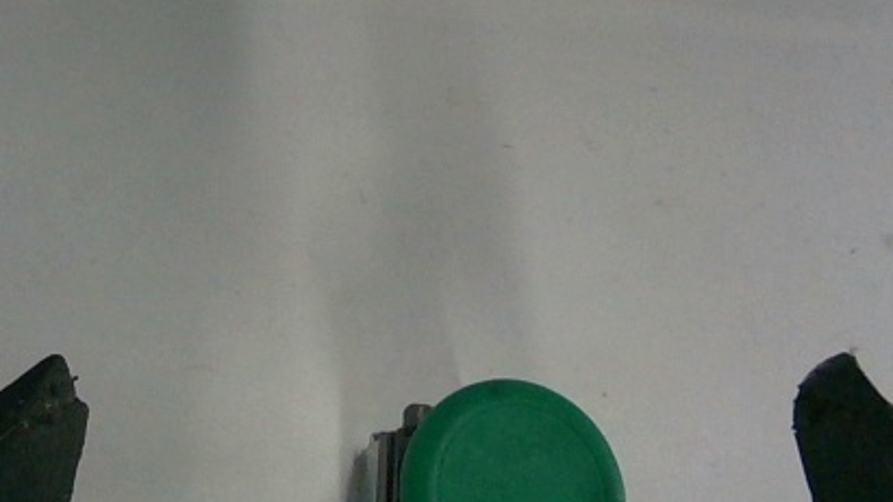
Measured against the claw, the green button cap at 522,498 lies right.
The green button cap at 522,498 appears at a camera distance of 5 in.
